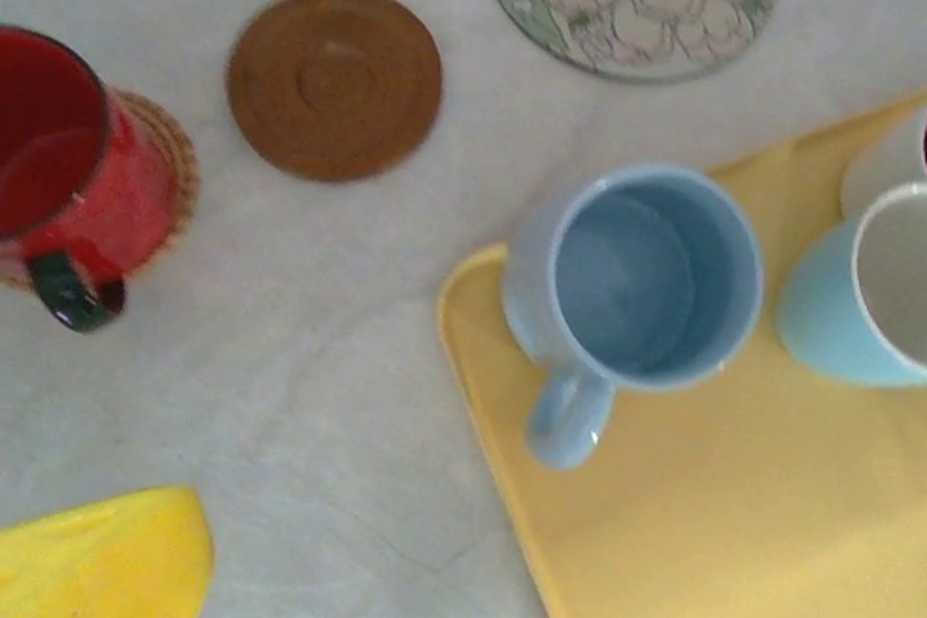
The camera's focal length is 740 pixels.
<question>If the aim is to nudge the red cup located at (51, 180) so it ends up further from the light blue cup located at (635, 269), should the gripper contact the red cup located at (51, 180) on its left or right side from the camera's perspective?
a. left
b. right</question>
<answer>b.</answer>
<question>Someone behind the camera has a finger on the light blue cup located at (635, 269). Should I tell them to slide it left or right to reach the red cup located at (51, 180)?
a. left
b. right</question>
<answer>a.</answer>
